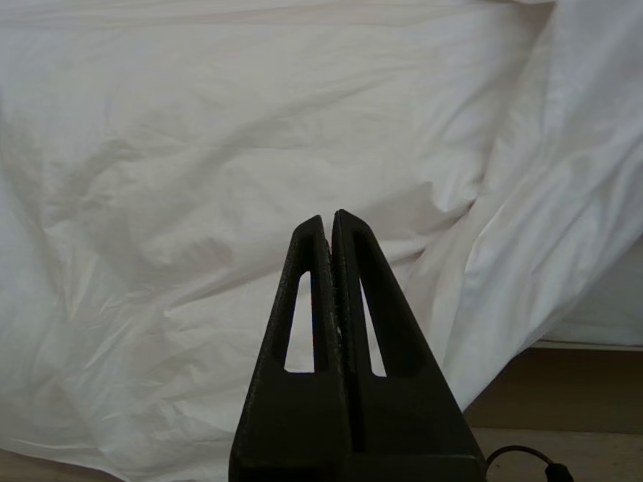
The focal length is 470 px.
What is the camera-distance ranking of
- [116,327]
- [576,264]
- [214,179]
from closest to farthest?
[576,264], [214,179], [116,327]

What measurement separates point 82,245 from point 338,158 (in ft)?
0.837

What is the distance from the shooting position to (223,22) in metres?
0.489

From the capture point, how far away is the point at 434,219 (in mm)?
405

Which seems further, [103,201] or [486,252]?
[103,201]

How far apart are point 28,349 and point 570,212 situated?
19.91 inches

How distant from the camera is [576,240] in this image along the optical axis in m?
0.372

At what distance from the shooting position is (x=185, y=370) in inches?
17.38

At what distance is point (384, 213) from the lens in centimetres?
40.5

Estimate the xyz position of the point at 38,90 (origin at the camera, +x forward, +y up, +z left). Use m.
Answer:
(0.431, 0.145, 0.270)

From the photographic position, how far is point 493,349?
378 millimetres

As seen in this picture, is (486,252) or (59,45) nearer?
(486,252)

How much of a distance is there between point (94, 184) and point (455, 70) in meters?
0.343

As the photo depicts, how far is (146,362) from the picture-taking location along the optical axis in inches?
17.99

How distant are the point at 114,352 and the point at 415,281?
0.306 metres

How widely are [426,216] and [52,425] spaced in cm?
46.1

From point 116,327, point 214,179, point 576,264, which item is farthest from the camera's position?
point 116,327

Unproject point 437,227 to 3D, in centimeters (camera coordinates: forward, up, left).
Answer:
(40.7, 1.2, -9.7)

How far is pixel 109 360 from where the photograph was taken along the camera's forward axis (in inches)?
18.15

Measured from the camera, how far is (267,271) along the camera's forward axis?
412 mm

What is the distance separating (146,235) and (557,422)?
0.693m

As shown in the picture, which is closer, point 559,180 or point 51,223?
point 559,180

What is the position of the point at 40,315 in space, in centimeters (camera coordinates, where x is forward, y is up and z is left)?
(44.6, -7.3, 27.9)
